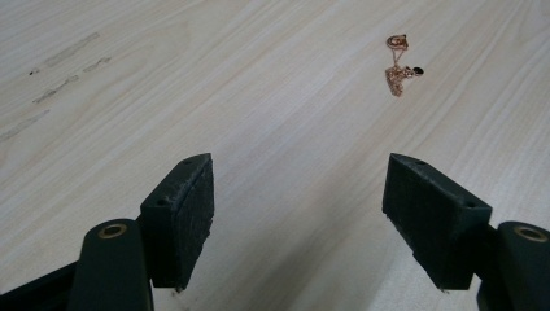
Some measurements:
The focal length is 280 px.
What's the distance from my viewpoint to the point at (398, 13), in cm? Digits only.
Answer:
20.3
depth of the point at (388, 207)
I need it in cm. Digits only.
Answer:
9.7
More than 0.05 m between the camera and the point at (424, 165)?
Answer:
yes
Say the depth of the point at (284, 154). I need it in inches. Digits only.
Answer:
6.1
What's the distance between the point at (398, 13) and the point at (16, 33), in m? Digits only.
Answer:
0.271
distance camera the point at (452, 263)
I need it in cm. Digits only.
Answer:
7.1
